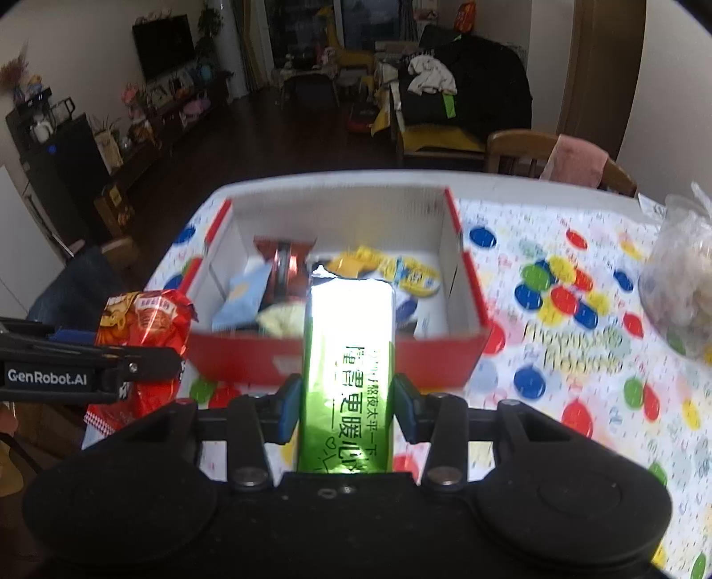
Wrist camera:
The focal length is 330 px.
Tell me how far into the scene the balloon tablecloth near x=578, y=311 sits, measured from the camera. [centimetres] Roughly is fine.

Estimated at 37 cm.

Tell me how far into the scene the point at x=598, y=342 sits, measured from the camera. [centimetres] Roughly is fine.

Looks like 33 cm.

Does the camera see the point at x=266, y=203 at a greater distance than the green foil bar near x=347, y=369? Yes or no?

Yes.

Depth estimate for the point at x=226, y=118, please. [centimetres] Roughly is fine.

320 cm, roughly.

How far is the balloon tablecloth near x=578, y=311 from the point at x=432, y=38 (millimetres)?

roughly 3986 mm

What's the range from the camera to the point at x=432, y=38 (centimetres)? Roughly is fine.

About 283 cm.

